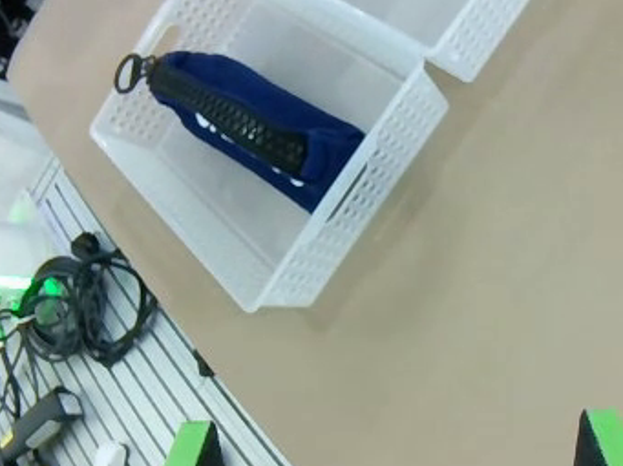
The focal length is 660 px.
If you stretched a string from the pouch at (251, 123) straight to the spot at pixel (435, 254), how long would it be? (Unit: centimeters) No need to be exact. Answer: They're about 16 cm apart.
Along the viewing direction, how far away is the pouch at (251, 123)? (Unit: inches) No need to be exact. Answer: It's roughly 19 in from the lens.
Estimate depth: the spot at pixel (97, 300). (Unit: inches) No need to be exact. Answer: Somewhere near 35 in.
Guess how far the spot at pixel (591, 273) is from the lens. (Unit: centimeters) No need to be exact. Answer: Its depth is about 40 cm.
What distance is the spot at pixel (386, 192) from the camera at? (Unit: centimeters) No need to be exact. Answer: About 50 cm from the camera.
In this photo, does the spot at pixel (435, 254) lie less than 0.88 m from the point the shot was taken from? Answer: Yes.
